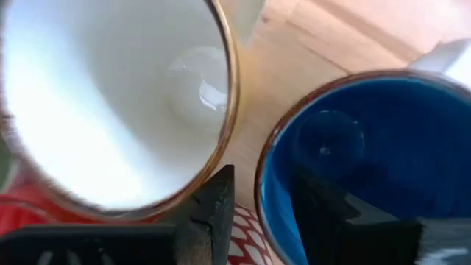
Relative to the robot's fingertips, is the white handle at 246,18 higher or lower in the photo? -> Higher
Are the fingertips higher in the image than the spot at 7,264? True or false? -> True
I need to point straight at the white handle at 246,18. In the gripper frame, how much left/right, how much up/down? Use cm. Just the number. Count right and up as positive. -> (-0.5, 7.9)
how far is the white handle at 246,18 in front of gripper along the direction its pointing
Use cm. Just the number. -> 15.0
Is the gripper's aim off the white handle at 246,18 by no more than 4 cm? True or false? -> False
